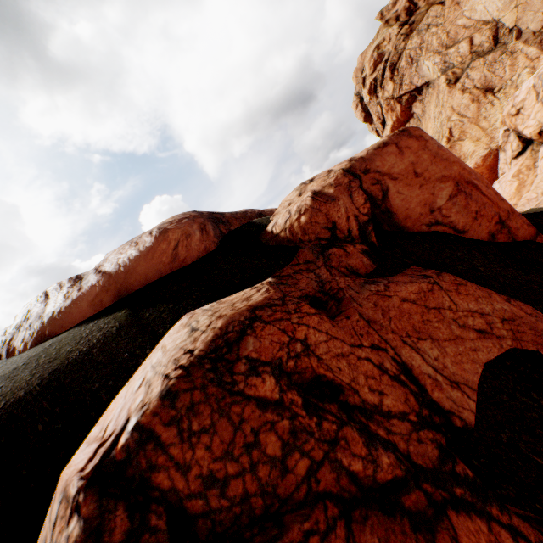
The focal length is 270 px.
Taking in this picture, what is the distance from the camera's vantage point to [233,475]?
2.54 m

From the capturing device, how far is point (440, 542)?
8.20 feet

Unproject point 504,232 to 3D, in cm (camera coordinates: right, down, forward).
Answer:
(602, -102, 702)

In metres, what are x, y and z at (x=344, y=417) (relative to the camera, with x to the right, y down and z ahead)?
(0.80, 1.60, 2.96)

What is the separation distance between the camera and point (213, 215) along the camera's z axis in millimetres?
9352

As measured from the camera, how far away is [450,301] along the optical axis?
4.87 m

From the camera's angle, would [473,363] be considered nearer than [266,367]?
No

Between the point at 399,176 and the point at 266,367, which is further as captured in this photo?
the point at 399,176

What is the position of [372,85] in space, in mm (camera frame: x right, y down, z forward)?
(12849, -23601, 34406)

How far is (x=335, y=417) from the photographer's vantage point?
289 centimetres

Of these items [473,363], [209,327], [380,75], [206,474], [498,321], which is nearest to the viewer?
[206,474]

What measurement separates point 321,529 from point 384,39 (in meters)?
45.0

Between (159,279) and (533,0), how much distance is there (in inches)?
1440

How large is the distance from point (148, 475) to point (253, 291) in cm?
278

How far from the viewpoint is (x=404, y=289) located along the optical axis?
4.93 metres

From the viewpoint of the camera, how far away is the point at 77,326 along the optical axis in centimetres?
587

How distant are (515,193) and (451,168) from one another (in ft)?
59.7

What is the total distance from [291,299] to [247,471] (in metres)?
2.28

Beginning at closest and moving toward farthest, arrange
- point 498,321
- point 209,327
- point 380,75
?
point 209,327, point 498,321, point 380,75

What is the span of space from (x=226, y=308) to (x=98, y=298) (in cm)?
395

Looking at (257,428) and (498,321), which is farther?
(498,321)

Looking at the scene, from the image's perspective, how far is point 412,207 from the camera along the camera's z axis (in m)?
6.89

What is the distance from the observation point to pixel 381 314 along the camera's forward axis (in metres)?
4.56
